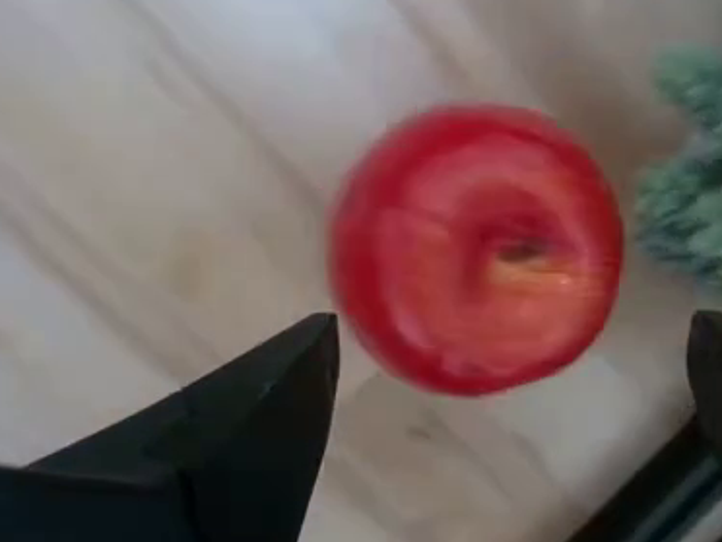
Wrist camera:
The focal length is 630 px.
To drag the red apple toward the centre of the photo, which way should it be pulled, right or left?
[A] left
[B] right
[A] left
Which side edge of the frame is the red apple closest to: left or right?
[A] right
[B] left
[A] right
